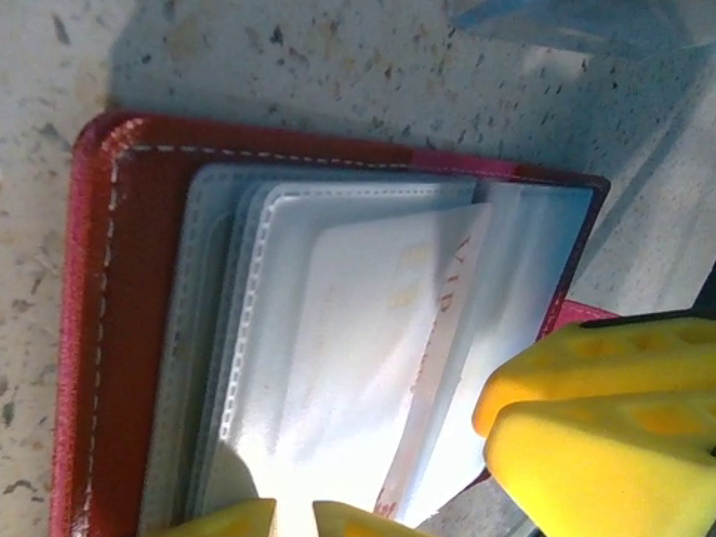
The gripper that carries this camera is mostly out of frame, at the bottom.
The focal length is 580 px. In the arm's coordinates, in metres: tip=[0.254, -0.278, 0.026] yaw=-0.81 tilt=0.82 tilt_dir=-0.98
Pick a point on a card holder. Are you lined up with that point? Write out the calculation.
Card holder: at (94, 408)
Spot straight below the gripper: (228, 476)
Offset right in the image ≈ -0.022 m
Offset up in the image ≈ 0.035 m
Image right, in the arm's axes = (cos(yaw), sin(yaw)) = (cos(-0.81), sin(-0.81)) = (0.689, -0.724)
Image up, in the arm's axes = (-sin(yaw), cos(yaw)) = (0.724, 0.689)
Move = offset right × image right + offset up × image up = -0.022 × (0.689, -0.724) + 0.035 × (0.724, 0.689) = (0.010, 0.040) m
New position = tip + move = (0.254, -0.278) + (0.010, 0.040) = (0.264, -0.238) m
Distance to move = √(0.010² + 0.040²) = 0.041 m
Lined up (within 0.02 m)? 0.041 ≥ 0.02, so no
